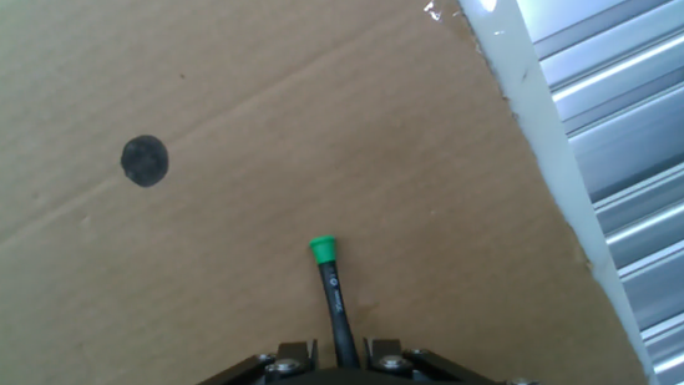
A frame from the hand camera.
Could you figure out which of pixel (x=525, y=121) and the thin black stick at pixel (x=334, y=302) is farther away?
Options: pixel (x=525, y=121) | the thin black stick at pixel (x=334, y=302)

pixel (x=525, y=121)

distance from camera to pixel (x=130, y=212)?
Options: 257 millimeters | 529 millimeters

257 millimeters

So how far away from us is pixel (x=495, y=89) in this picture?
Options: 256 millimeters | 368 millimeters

256 millimeters

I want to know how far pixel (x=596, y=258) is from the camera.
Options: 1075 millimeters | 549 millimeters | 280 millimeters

280 millimeters

